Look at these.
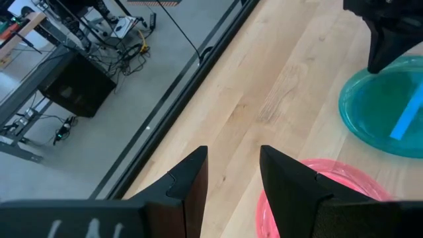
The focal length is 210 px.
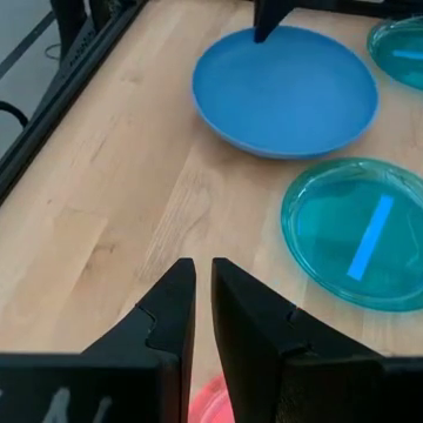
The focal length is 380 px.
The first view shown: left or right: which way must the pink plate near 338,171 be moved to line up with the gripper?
Left.
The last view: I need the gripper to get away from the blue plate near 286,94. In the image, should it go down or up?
Down.
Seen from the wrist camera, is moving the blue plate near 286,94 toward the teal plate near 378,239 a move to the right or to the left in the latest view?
Right.
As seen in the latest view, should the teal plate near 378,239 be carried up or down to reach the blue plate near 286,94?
Up.
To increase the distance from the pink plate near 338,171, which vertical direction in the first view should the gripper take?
Up.
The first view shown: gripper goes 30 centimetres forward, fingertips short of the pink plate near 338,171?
No.
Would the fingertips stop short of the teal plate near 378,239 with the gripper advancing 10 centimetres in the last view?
Yes.
